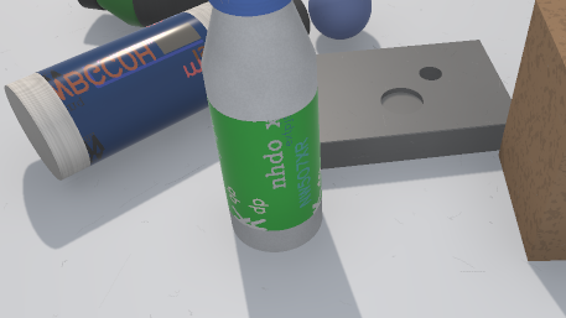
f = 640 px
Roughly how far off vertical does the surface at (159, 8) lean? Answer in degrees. ~8°
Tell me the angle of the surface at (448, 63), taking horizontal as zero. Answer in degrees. ~0°
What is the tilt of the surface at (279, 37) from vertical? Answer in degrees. ~19°
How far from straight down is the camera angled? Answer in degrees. ~47°
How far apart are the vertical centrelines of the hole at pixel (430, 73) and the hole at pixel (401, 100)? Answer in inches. ~1 in
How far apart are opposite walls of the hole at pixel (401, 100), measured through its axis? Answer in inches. ~1 in
